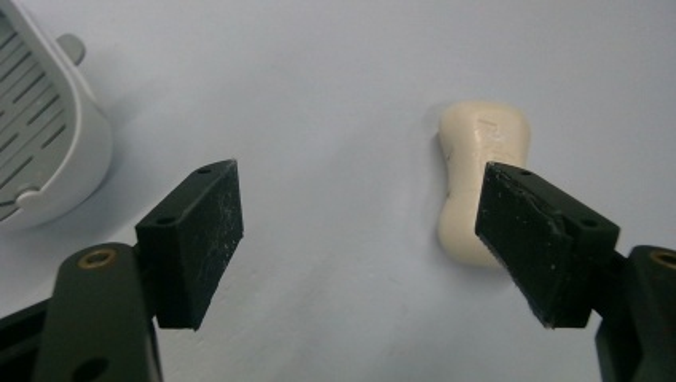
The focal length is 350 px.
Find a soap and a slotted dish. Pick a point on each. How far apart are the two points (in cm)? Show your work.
Soap: at (482, 150), depth ≈ 17.6 cm
Slotted dish: at (40, 150), depth ≈ 16.7 cm
Gap in the image plane ≈ 21.9 cm
Depth gap = 17.6 - 16.7 = 0.9 cm
Total distance = √(gap in the image plane² + depth gap²) = √(21.9² + 0.9²) = 21.9 cm
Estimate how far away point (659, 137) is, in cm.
21.8
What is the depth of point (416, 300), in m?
0.18
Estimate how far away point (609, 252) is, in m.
0.07
